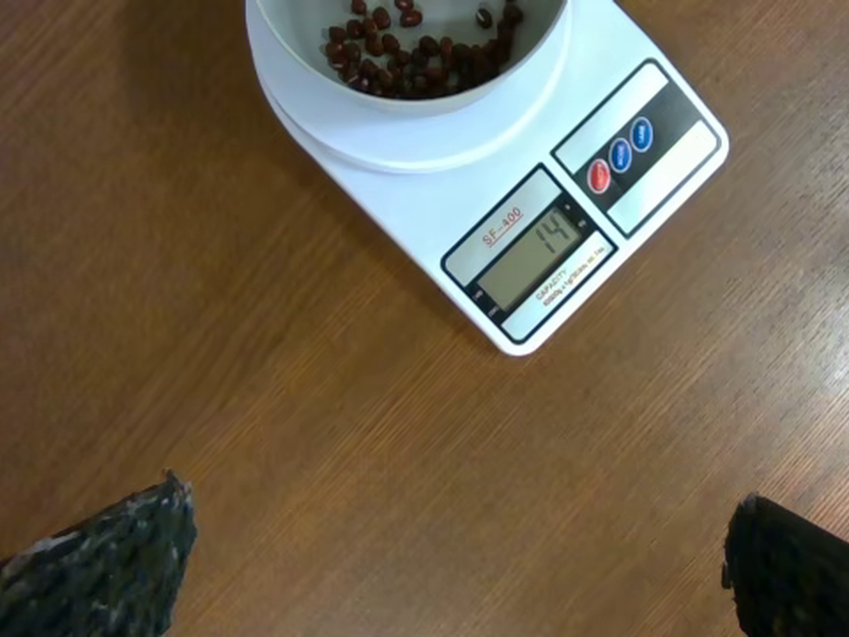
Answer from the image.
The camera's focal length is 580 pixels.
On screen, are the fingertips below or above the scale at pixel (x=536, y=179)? below
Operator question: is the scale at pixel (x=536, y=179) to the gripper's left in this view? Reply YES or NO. NO
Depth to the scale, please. around 26.9 centimetres
